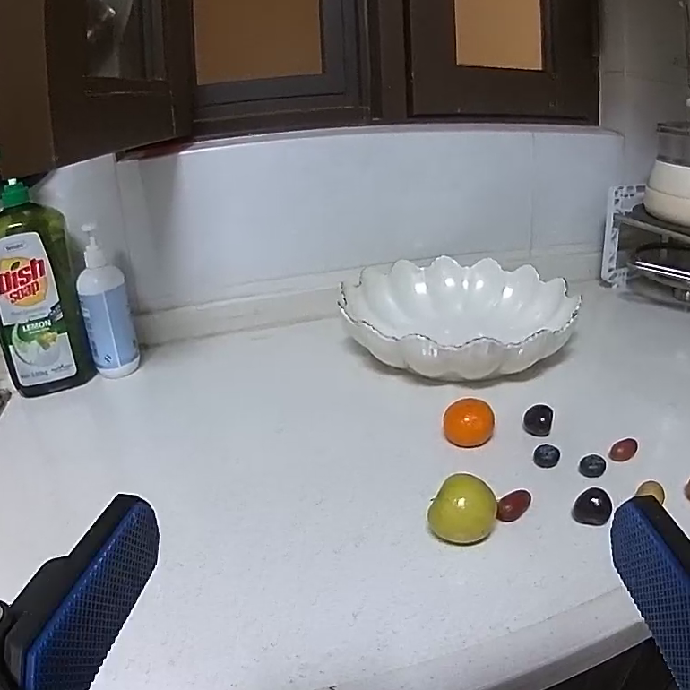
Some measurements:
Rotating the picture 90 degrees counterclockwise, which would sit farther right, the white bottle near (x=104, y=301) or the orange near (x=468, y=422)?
The orange.
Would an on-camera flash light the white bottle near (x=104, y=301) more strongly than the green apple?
No.
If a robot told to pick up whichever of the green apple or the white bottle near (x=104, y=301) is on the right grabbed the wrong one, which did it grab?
The white bottle.
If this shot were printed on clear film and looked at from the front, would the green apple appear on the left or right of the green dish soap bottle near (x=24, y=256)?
Right.
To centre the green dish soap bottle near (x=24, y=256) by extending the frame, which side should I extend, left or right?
Left.
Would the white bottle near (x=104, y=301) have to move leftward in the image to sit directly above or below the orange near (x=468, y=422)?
No.
